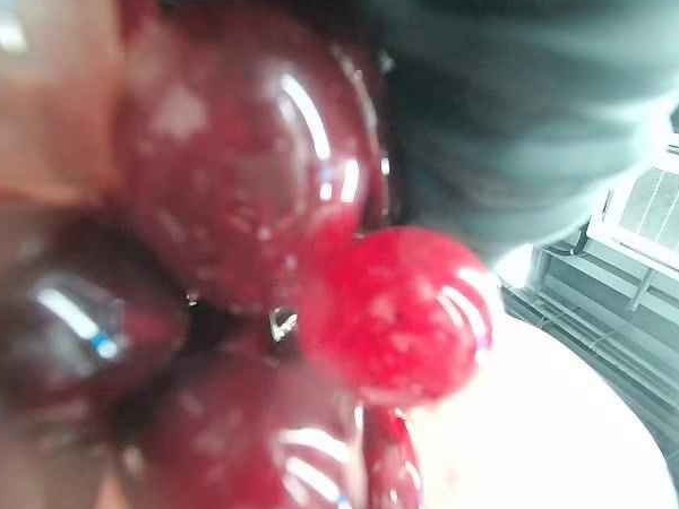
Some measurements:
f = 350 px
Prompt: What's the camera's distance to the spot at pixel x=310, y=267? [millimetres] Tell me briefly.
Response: Around 66 mm.

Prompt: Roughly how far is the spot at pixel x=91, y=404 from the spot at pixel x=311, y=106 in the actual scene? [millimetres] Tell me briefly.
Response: Around 65 mm.

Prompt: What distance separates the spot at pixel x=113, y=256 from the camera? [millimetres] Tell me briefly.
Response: Estimated at 64 mm.

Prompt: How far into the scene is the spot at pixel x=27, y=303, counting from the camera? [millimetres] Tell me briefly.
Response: Maybe 56 mm.

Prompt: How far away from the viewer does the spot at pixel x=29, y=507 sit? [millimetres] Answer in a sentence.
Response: It's about 55 mm away.

